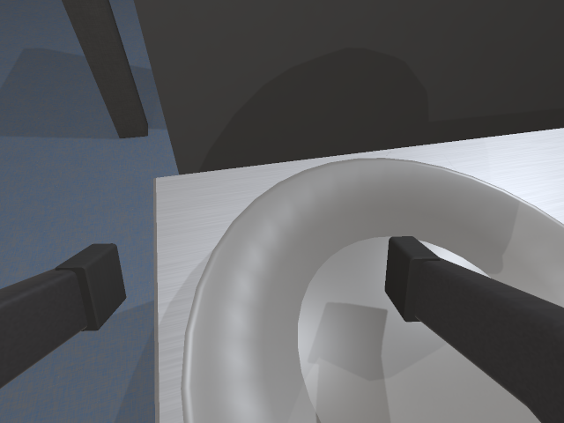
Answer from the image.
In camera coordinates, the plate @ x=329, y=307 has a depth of 129 millimeters.
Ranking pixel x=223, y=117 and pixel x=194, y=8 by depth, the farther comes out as pixel x=223, y=117.
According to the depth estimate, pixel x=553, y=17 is 417 millimeters from the camera.
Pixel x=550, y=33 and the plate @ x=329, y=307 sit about 574 millimeters from each other.
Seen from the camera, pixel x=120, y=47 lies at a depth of 903 millimeters.
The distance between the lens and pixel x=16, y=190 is 922 millimeters.
